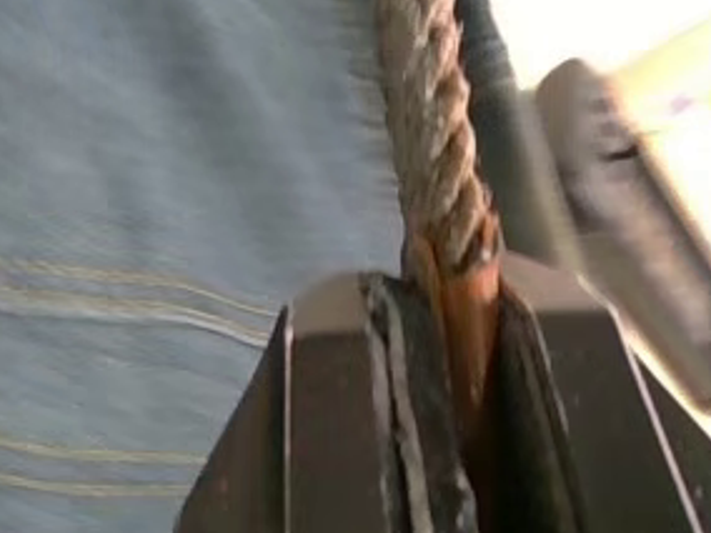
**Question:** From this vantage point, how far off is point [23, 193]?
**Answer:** 0.196 m

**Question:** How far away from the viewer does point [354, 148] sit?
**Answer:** 0.317 m

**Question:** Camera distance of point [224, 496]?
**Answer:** 0.064 m

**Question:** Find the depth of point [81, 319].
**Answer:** 0.193 m

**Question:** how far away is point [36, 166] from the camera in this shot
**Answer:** 0.203 m

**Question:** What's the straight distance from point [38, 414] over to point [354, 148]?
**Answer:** 0.166 m

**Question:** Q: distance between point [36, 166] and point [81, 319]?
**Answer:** 0.034 m

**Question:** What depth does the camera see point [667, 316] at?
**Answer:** 0.497 m

